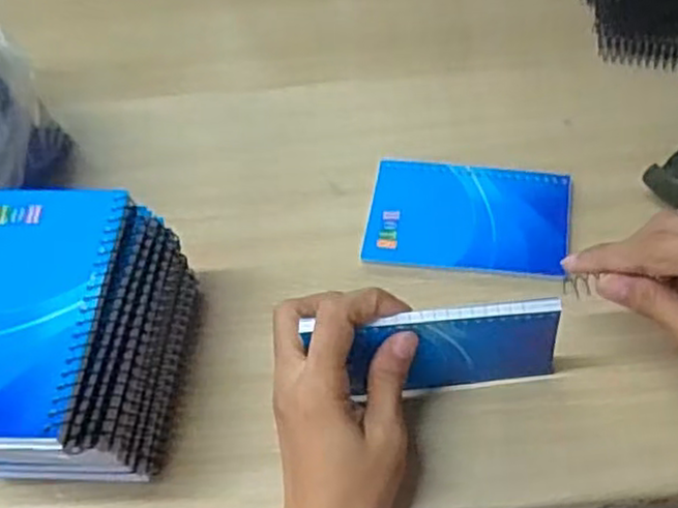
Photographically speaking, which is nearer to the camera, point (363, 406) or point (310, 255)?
point (363, 406)

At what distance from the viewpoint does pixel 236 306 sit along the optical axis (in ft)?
1.551

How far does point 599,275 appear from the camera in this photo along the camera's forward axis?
353 mm

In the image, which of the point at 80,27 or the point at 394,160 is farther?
the point at 80,27

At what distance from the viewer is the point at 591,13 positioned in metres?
0.569

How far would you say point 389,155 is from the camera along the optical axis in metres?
0.522

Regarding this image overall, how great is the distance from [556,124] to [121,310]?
0.318 metres

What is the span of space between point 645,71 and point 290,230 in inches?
11.29

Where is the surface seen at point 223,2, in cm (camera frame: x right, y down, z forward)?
(-9.3, -21.3, 66.1)

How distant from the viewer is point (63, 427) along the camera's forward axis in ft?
1.126

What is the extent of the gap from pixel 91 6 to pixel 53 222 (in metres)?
0.332

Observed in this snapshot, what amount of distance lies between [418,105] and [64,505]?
0.342 metres

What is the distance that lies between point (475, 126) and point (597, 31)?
13.1 centimetres

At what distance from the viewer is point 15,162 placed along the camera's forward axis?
503 millimetres

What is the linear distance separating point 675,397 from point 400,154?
0.803ft

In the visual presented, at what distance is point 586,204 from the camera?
477mm

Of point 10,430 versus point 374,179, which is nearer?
point 10,430

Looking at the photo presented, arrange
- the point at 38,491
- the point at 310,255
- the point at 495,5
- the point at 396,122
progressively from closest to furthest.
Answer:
the point at 38,491, the point at 310,255, the point at 396,122, the point at 495,5

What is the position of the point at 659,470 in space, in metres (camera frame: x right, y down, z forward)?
(0.175, 0.117, 0.380)

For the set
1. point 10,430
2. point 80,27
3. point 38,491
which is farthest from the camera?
point 80,27

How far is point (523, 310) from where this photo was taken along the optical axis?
35.8 cm

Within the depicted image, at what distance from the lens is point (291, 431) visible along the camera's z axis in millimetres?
362

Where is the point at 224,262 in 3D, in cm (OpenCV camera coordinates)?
(-6.9, 0.5, 48.8)
